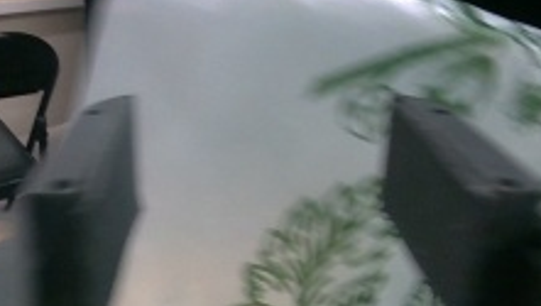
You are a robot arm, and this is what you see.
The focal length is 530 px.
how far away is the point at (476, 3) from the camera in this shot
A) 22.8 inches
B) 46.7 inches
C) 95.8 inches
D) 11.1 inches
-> B)
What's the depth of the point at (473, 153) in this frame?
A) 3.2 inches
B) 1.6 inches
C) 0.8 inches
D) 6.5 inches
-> A)
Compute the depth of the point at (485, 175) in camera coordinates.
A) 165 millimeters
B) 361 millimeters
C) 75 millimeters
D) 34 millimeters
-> C)
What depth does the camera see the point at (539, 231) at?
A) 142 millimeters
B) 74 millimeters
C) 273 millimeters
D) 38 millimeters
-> B)
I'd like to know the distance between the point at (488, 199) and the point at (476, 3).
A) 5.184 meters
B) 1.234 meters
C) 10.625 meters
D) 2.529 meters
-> B)
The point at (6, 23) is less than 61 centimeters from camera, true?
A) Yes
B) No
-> B)
